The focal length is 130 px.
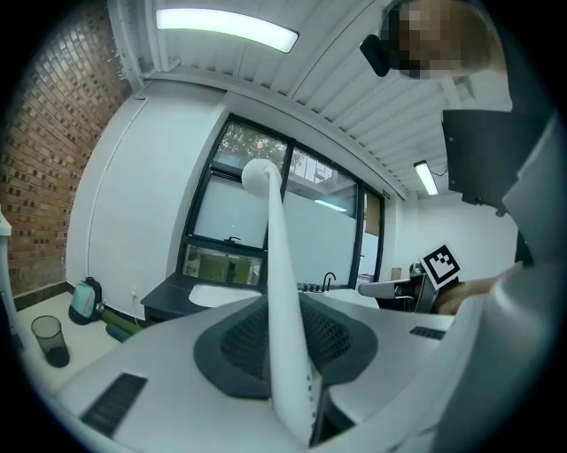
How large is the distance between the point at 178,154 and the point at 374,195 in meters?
5.611

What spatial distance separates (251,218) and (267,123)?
2.112m

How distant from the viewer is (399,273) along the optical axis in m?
4.088

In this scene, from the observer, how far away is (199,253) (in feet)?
5.941

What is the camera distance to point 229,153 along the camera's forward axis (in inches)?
86.22

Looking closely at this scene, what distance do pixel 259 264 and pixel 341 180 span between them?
318.1cm

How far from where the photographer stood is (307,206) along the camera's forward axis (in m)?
2.958

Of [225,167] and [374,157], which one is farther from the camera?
[374,157]

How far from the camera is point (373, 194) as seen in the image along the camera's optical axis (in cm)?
438.1

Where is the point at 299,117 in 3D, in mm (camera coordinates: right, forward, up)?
(259, 2271, 2179)

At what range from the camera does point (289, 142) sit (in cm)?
279.1

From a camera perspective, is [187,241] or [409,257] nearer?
[187,241]

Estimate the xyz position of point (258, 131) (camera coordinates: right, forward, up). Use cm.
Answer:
(-61.2, 248.1, 199.5)

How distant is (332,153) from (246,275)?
3.467 metres

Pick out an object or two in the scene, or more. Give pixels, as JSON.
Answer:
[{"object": "handle", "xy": [285, 318]}]

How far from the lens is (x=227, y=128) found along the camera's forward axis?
7.118 ft

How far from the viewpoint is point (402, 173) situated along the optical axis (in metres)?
3.639
